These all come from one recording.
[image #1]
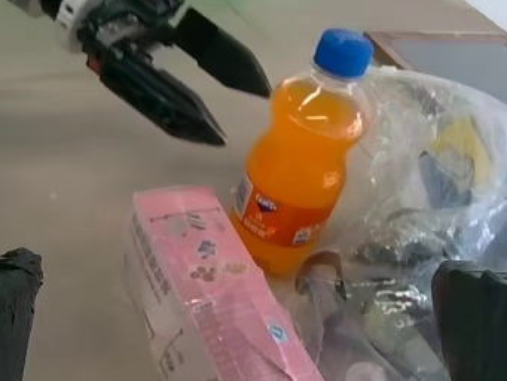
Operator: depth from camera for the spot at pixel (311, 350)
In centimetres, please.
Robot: 28.8
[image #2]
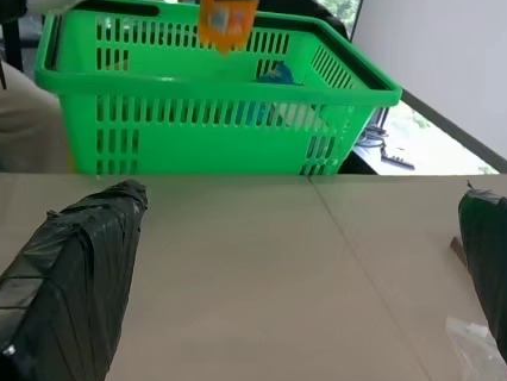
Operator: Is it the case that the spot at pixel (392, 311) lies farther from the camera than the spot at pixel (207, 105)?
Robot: No
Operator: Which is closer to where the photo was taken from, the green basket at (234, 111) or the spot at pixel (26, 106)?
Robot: green basket at (234, 111)
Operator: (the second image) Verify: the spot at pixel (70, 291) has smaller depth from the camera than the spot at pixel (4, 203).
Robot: Yes
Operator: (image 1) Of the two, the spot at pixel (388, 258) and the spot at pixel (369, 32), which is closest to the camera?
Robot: spot at pixel (388, 258)
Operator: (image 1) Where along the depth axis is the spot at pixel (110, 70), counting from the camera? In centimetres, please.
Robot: 30.0
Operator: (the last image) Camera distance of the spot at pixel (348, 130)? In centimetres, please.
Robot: 53.8
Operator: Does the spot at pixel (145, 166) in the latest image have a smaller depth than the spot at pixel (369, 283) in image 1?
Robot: No
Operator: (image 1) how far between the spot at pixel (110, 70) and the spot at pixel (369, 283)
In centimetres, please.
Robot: 17.2
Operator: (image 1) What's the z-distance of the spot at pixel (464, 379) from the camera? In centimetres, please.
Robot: 9.1
